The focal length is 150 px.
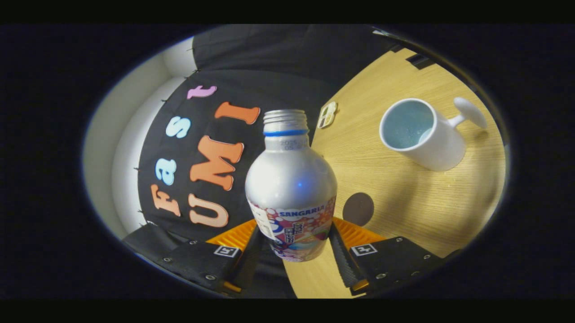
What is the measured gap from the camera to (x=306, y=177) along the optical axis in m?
0.082

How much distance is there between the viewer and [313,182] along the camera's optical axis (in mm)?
82

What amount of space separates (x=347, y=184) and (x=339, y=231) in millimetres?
181

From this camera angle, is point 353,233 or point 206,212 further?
point 206,212

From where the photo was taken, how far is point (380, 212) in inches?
6.60

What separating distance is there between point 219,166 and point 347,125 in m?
0.603

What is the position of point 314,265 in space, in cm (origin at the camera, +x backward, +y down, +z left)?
(-26.7, 26.4, -5.7)

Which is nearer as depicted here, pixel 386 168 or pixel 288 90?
pixel 386 168

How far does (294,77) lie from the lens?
0.599 metres

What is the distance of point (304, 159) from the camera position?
0.283ft

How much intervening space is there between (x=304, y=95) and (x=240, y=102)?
319 mm

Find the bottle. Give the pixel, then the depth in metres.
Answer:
(291, 179), 0.080 metres

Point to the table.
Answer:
(417,197)

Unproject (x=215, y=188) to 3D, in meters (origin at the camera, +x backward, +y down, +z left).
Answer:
(-0.672, 0.120, 0.377)

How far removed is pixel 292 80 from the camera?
607 millimetres

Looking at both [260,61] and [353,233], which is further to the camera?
[260,61]

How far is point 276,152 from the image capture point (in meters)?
0.089

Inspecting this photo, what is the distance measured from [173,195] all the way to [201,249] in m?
0.834

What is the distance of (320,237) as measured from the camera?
104 millimetres
